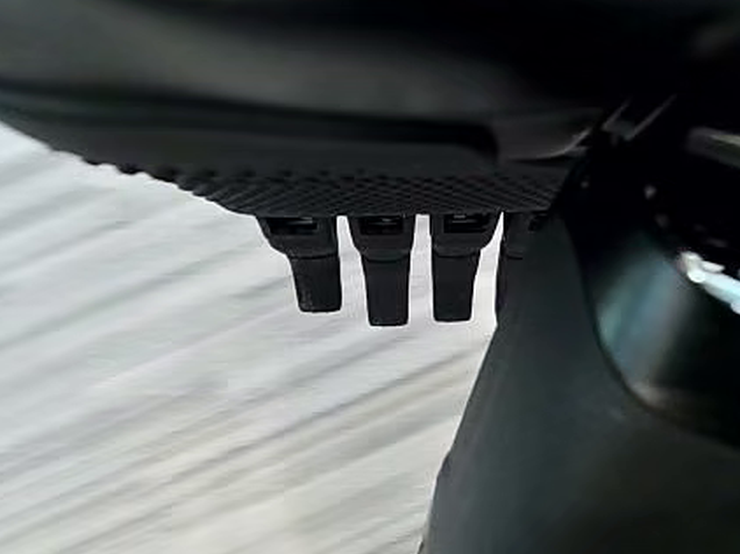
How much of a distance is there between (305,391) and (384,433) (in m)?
0.103

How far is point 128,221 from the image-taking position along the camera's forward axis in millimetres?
691

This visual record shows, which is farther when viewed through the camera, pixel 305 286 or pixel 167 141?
pixel 305 286

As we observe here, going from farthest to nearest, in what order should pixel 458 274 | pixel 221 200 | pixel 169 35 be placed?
pixel 458 274 → pixel 221 200 → pixel 169 35

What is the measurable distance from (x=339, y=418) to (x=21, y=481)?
0.367 metres

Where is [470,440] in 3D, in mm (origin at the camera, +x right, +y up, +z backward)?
(15, -25, -80)

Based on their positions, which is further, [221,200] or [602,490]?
[221,200]

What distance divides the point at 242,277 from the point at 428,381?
254 millimetres

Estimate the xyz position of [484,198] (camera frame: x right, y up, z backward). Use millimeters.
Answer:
(19, 13, -86)

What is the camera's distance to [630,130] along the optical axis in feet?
0.198

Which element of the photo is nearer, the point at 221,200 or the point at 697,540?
the point at 697,540

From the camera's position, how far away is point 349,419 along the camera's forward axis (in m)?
0.616

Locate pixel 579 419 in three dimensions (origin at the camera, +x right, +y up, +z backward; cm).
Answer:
(2.5, -1.7, -6.1)

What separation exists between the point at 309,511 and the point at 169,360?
23.8 centimetres

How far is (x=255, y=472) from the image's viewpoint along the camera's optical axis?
614mm

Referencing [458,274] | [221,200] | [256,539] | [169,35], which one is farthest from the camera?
[256,539]

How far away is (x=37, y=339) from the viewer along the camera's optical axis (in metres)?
0.688

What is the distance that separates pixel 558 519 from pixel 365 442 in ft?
1.859

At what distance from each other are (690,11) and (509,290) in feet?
0.136

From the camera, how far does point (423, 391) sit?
60.8cm

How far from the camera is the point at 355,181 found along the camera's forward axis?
0.077 metres

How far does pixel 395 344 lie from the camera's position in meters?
0.622

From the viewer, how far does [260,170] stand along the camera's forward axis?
2.88 inches
